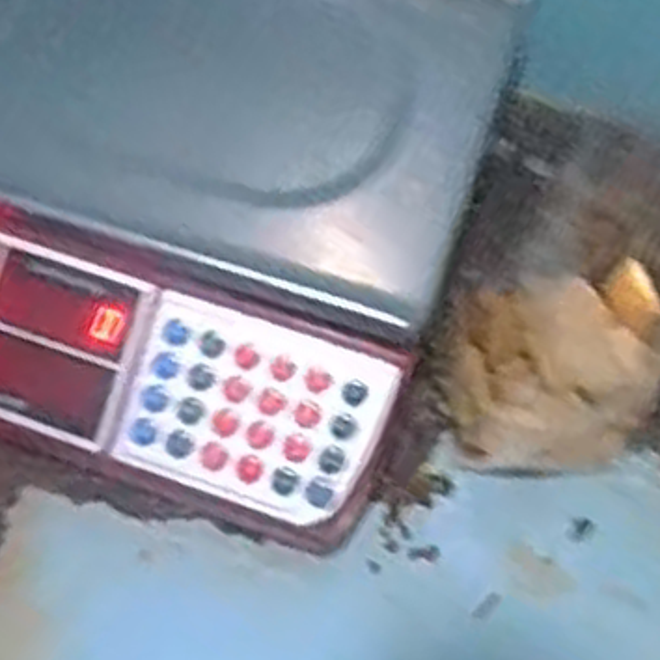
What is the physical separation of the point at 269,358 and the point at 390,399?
61 millimetres

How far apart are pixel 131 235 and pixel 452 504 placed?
215mm

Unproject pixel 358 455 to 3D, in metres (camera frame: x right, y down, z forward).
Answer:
(0.013, 0.059, 0.612)

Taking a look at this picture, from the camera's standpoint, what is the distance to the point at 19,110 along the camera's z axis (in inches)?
25.70

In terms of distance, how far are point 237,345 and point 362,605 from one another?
0.476ft

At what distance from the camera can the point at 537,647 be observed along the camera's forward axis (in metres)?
0.642

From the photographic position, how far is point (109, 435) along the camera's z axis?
2.042 ft

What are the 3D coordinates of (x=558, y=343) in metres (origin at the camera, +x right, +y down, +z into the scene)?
(0.109, 0.006, 0.631)

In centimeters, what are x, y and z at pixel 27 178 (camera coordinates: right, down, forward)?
(-15.5, -7.8, 64.1)

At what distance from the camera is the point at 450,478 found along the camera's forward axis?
2.214 feet

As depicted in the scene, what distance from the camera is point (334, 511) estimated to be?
61.3cm

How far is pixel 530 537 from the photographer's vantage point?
0.667 metres

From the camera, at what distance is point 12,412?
0.632 meters

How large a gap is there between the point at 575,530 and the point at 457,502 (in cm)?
6.0

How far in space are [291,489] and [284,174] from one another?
0.160 m

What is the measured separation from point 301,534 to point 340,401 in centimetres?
6.6

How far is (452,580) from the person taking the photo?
0.656 m

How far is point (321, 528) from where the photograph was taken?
61.5 cm
